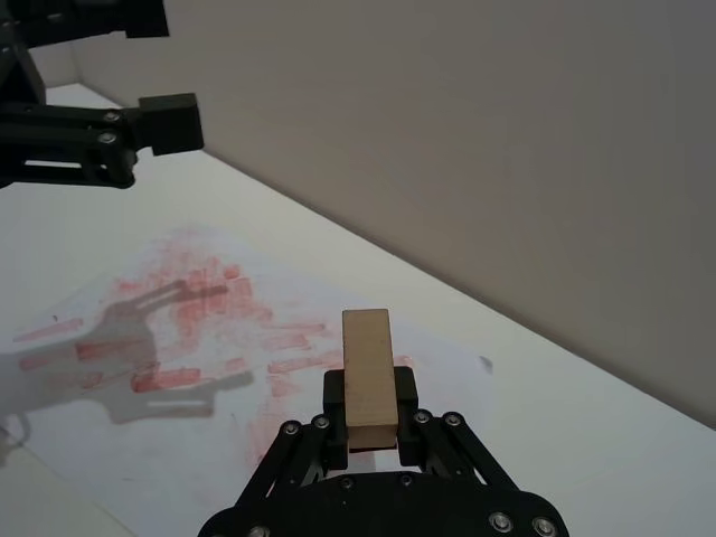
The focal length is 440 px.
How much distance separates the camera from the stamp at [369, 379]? about 16.1 cm
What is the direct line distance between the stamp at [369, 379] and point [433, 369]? about 15.4 cm
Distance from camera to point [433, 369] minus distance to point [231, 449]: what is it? about 4.7 cm
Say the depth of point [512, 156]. about 29.6 cm
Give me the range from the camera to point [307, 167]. about 42.3 cm
